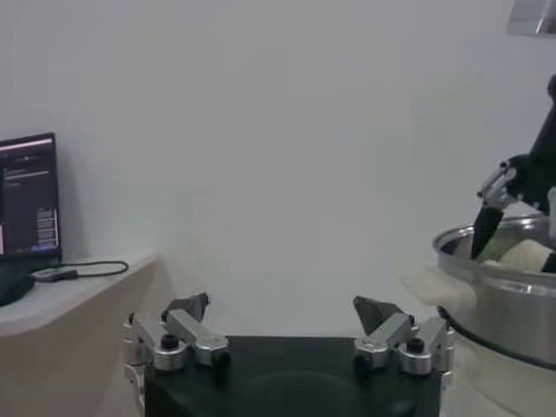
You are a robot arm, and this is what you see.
Query: camera to point (x=458, y=19) distance pls
Tell me briefly.
Result: Point (x=458, y=19) appears at a camera distance of 643 mm.
Query: Hey, which is nearer the camera, point (x=546, y=167) or point (x=342, y=137)? Tell me briefly.
Result: Between point (x=546, y=167) and point (x=342, y=137), the one closer to the camera is point (x=546, y=167).
Query: Using depth, how far is point (x=520, y=291) from point (x=197, y=144)? Tell me briefly.
Result: Going straight from point (x=520, y=291) to point (x=197, y=144) covers 571 mm.
Query: How far back from the lens is point (x=520, y=291)? Tell me briefly.
Result: Point (x=520, y=291) lies at roughly 297 mm from the camera.
Query: Q: distance between point (x=458, y=19) and point (x=546, y=167)? Tell me briefly.
Result: The direct distance between point (x=458, y=19) and point (x=546, y=167) works out to 430 mm.
Query: What distance is point (x=197, y=144) from the camera at? Tell me briefly.
Result: Measured from the camera, point (x=197, y=144) is 710 mm away.
